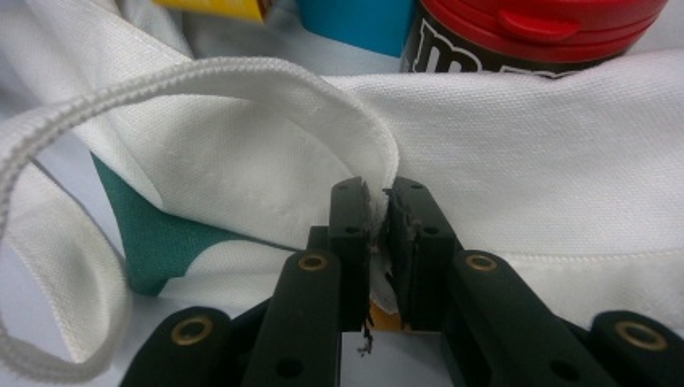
In this picture, how far from the camera is the point at 596,73?

Looks like 8.8 centimetres.

What's the depth to the point at 439,83?

The depth is 9.4 centimetres.

Compare the depth of the point at 166,192 and the point at 300,99; which is closer to the camera?

the point at 300,99

From where this photo was taken, how far away is the point at 423,70?

The point at 423,70 sits about 10.8 centimetres away.

